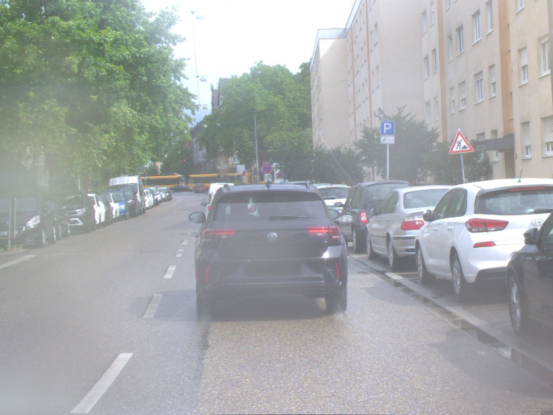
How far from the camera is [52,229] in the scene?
31939 mm

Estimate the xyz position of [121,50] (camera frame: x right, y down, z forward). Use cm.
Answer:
(-569, -572, 4358)

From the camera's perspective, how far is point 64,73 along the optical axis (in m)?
44.0

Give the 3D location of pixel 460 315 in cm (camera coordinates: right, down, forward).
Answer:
(215, 125, 1385)

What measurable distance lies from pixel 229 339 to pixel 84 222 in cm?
3004

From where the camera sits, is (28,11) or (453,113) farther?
(453,113)

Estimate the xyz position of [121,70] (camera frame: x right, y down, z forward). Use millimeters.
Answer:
(-5623, -4958, 43144)

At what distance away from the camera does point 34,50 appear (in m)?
48.6

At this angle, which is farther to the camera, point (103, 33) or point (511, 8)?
point (511, 8)

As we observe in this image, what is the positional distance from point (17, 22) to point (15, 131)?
15.3 meters

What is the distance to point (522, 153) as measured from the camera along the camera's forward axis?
159 feet

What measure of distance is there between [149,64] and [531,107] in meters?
14.8

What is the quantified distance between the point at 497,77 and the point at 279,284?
4067 centimetres

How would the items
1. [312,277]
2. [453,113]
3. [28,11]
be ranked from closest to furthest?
[312,277]
[28,11]
[453,113]

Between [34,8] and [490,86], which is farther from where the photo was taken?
[490,86]

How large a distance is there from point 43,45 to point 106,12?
2758 millimetres

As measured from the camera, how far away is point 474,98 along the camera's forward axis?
5993 centimetres

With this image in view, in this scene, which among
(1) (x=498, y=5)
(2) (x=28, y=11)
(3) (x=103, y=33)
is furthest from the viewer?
(1) (x=498, y=5)

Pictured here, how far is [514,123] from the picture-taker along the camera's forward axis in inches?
1911

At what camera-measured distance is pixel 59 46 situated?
44845 millimetres

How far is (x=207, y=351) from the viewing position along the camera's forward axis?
12.8 metres

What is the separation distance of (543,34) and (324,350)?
3333 centimetres

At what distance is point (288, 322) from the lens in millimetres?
13088
